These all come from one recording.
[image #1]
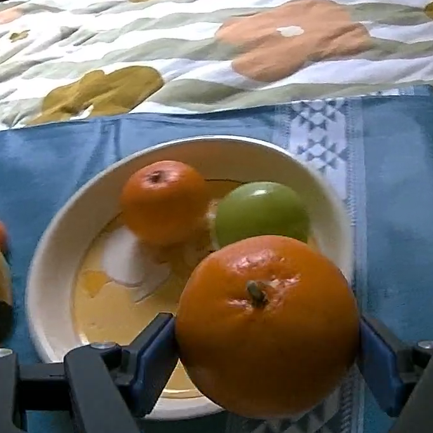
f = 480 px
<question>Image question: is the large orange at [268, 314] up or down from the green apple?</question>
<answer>down</answer>
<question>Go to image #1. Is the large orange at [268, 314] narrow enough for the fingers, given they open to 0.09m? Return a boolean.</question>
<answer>true</answer>
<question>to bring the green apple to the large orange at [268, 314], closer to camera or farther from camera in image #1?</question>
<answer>closer</answer>
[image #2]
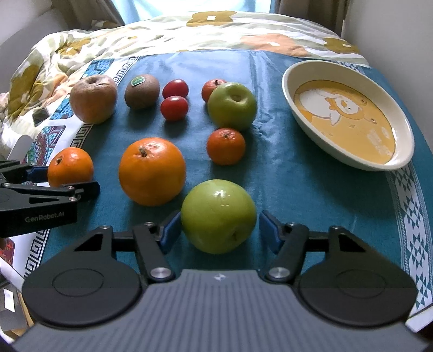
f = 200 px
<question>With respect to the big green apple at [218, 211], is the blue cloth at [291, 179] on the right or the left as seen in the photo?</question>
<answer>right</answer>
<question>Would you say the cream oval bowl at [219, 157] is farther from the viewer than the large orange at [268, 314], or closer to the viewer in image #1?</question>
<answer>farther</answer>
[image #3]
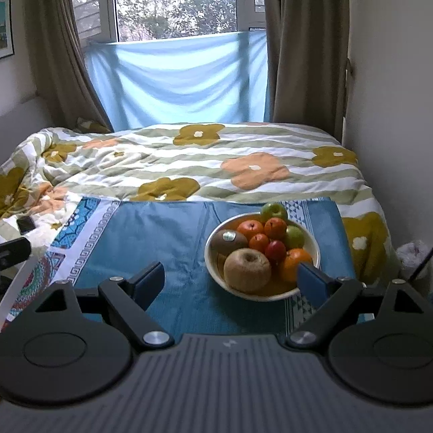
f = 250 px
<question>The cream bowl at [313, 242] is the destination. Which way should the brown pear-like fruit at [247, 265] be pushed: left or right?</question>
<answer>right</answer>
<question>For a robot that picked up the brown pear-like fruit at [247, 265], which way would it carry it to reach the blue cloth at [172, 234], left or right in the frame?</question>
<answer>left</answer>
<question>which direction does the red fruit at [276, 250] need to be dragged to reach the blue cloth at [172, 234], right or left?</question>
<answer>left</answer>
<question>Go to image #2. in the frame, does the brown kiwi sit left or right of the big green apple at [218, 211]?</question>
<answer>left</answer>
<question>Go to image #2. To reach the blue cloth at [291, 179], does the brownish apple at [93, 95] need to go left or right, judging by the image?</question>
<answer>right</answer>
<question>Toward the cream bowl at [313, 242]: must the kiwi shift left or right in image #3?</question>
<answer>right</answer>
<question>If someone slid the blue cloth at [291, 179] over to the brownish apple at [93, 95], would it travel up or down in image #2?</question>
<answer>up</answer>
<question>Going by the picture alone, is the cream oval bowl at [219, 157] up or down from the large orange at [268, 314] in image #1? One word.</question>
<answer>up</answer>
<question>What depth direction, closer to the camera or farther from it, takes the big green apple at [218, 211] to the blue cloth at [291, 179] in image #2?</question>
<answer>farther</answer>
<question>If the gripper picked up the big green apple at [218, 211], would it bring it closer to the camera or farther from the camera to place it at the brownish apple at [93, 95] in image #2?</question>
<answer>farther</answer>
